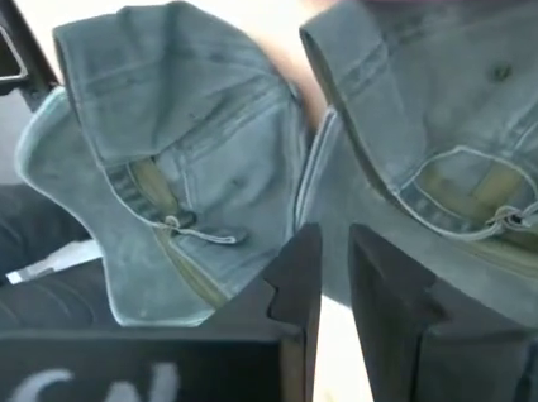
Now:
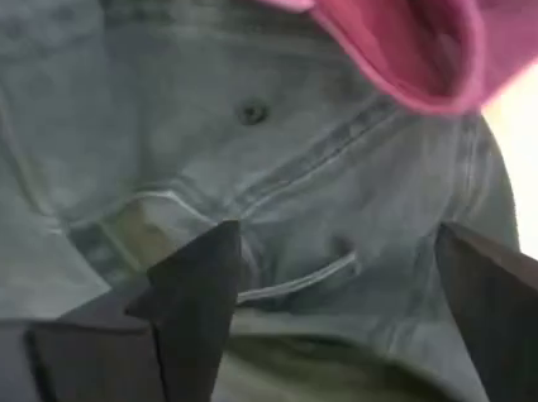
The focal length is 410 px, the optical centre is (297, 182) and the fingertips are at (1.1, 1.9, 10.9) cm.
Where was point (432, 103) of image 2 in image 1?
out of view
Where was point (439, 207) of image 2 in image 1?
out of view
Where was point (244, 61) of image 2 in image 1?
[483, 38]
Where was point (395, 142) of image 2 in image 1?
out of view
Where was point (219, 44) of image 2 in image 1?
[462, 35]
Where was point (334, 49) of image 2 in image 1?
out of view
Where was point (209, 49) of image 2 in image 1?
[455, 41]
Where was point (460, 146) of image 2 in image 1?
out of view
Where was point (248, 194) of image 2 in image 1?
[518, 128]
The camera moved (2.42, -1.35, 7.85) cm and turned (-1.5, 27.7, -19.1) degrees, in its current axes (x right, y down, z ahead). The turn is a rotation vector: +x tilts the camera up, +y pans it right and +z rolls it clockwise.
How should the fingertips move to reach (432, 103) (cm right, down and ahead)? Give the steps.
Match in image 1: out of view, so can't triangulate
Depth ≈ 12.4 cm
Right of the camera = (x - centre x) × depth / focal length = (432 - 297) × 12.4 / 410 = 4.1 cm
Down from the camera = (y - centre y) × depth / focal length = (103 - 182) × 12.4 / 410 = -2.4 cm
From the fingertips = (right, down, depth) - fingertips = (4.1, -2.4, 12.4) - (1.1, 1.9, 10.9) = (3.0, -4.3, 1.5) cm
Between the fingers? no
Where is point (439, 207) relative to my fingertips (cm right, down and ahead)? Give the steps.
Match in image 1: out of view, so can't triangulate
Depth ≈ 15.3 cm
Right of the camera = (x - centre x) × depth / focal length = (439 - 297) × 15.3 / 410 = 5.3 cm
Down from the camera = (y - centre y) × depth / focal length = (207 - 182) × 15.3 / 410 = 0.9 cm
From the fingertips = (right, down, depth) - fingertips = (5.3, 0.9, 15.3) - (1.1, 1.9, 10.9) = (4.2, -1.0, 4.4) cm
Between the fingers? no
